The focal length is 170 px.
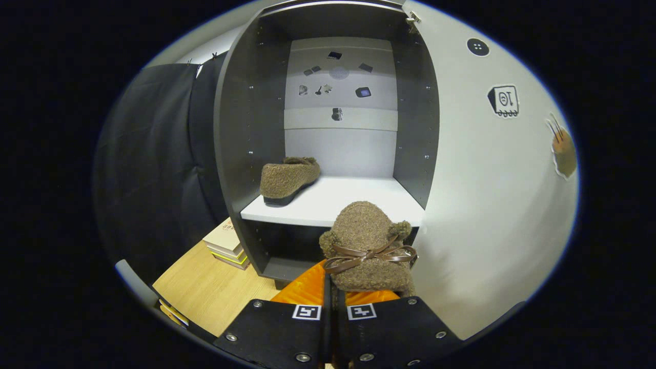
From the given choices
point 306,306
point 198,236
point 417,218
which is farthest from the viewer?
point 198,236

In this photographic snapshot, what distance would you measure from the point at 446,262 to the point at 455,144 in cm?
17.6

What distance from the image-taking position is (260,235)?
33.9 centimetres

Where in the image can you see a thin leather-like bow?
(367,255)

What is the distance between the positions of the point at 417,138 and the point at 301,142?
325mm

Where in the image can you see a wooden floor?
(215,291)

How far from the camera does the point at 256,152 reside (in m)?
0.319

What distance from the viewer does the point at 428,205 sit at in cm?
23.8

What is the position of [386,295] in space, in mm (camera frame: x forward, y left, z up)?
(80, -33, -74)

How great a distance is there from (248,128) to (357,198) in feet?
0.892

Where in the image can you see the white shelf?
(359, 198)

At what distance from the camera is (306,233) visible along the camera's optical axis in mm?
478

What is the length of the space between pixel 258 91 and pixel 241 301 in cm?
59.9

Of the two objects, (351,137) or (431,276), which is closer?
(431,276)

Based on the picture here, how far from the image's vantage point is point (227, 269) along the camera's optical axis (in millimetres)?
418

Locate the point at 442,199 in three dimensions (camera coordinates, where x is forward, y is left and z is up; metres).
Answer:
(0.200, -0.154, -0.013)

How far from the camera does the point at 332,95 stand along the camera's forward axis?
41.8 cm

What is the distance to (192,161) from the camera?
713 mm

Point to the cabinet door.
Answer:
(492, 194)

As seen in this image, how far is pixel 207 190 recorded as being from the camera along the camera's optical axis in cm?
78.2

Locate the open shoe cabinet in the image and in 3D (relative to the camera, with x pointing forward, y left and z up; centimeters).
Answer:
(246,128), at (26.9, 16.4, 13.6)

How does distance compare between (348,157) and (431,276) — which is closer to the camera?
(431,276)
